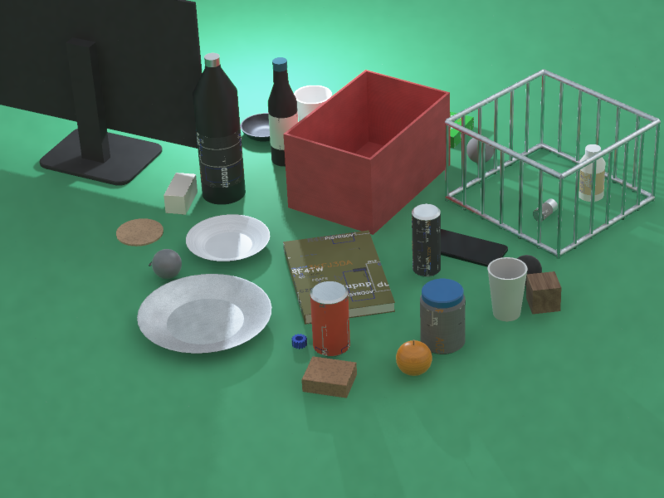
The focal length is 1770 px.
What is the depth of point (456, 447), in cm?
289.8
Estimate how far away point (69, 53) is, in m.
3.56
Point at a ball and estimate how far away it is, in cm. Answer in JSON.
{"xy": [166, 264], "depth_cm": 329.8}
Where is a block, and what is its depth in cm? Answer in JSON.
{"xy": [543, 292], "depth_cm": 317.2}
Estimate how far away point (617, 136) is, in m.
3.49
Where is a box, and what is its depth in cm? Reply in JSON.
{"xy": [180, 193], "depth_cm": 350.4}
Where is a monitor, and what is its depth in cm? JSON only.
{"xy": [104, 78], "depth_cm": 359.0}
